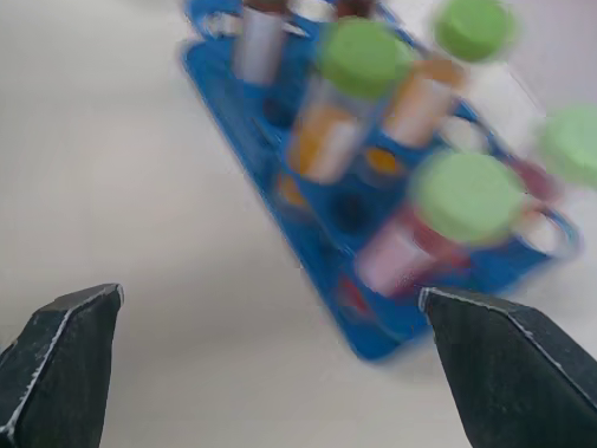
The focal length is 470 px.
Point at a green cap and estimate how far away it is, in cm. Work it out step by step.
Location: (475, 25)
Edges: (443, 6), (504, 47)
Size in pixels = √((504 − 443)² + (47 − 6)²) = 73 px
Real size ≈ 3.2 cm
Depth = focal length × real size ÷ size in pixels = 470 × 3.2 ÷ 73 = 20.6 cm
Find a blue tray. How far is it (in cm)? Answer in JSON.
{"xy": [228, 101], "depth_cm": 29.4}
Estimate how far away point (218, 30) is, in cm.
28.5
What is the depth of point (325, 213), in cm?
23.7
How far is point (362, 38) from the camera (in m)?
0.186
